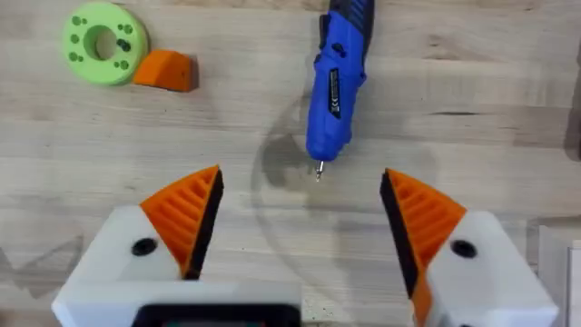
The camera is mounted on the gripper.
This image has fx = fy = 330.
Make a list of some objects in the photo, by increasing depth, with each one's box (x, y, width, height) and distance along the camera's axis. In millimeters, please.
- orange plastic part: [141, 165, 80, 111], 119 mm
- orange plastic part: [133, 50, 59, 42], 321 mm
- blue electric screwdriver: [306, 0, 69, 181], 331 mm
- green round plastic disc: [63, 2, 86, 83], 359 mm

